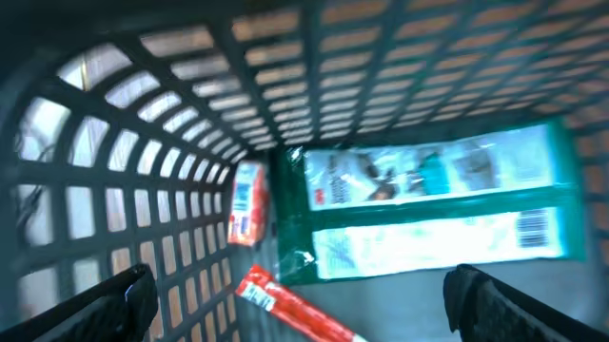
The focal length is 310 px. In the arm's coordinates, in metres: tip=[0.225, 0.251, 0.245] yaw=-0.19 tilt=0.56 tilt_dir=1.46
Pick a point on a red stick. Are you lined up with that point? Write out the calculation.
Red stick: pixel (296, 306)
Going straight down, the gripper lands at: (314, 226)
Offset right in the image ≈ -0.017 m
Offset up in the image ≈ -0.080 m
Image right, in the arm's axes = (cos(yaw), sin(yaw)) = (cos(-0.19), sin(-0.19)) = (0.982, -0.189)
Image up, in the arm's axes = (-sin(yaw), cos(yaw)) = (0.189, 0.982)
Move = offset right × image right + offset up × image up = -0.017 × (0.982, -0.189) + (-0.080) × (0.189, 0.982) = (-0.032, -0.075) m
New position = tip + move = (0.225, 0.251) + (-0.032, -0.075) = (0.193, 0.176) m
Distance to move = √((-0.032)² + (-0.075)²) = 0.082 m
Lined up (within 0.02 m)? 0.082 ≥ 0.02, so no
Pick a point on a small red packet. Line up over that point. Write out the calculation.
Small red packet: pixel (246, 201)
Going straight down, the gripper lands at: (314, 226)
Offset right in the image ≈ -0.059 m
Offset up in the image ≈ 0.024 m
Image right, in the arm's axes = (cos(yaw), sin(yaw)) = (cos(-0.19), sin(-0.19)) = (0.982, -0.189)
Image up, in the arm's axes = (-sin(yaw), cos(yaw)) = (0.189, 0.982)
Move = offset right × image right + offset up × image up = -0.059 × (0.982, -0.189) + 0.024 × (0.189, 0.982) = (-0.053, 0.035) m
New position = tip + move = (0.225, 0.251) + (-0.053, 0.035) = (0.172, 0.286) m
Distance to move = √((-0.053)² + 0.035²) = 0.064 m
Lined up before moving (within 0.02 m)? 0.064 ≥ 0.02, so no
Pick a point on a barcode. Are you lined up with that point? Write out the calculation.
Barcode: pixel (535, 231)
Going straight down, the gripper lands at: (314, 226)
Offset right in the image ≈ 0.221 m
Offset up in the image ≈ -0.001 m
Image right, in the arm's axes = (cos(yaw), sin(yaw)) = (cos(-0.19), sin(-0.19)) = (0.982, -0.189)
Image up, in the arm's axes = (-sin(yaw), cos(yaw)) = (0.189, 0.982)
Move = offset right × image right + offset up × image up = 0.221 × (0.982, -0.189) + (-0.001) × (0.189, 0.982) = (0.217, -0.043) m
New position = tip + move = (0.225, 0.251) + (0.217, -0.043) = (0.442, 0.208) m
Distance to move = √(0.217² + (-0.043)²) = 0.221 m
Lined up (within 0.02 m)? 0.221 ≥ 0.02, so no
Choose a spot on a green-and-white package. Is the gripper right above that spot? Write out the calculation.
Green-and-white package: pixel (429, 214)
Going straight down, the gripper lands at: (314, 226)
Offset right in the image ≈ 0.117 m
Offset up in the image ≈ 0.014 m
Image right, in the arm's axes = (cos(yaw), sin(yaw)) = (cos(-0.19), sin(-0.19)) = (0.982, -0.189)
Image up, in the arm's axes = (-sin(yaw), cos(yaw)) = (0.189, 0.982)
Move = offset right × image right + offset up × image up = 0.117 × (0.982, -0.189) + 0.014 × (0.189, 0.982) = (0.118, -0.008) m
New position = tip + move = (0.225, 0.251) + (0.118, -0.008) = (0.343, 0.243) m
Distance to move = √(0.118² + (-0.008)²) = 0.118 m
Lined up (within 0.02 m)? 0.118 ≥ 0.02, so no
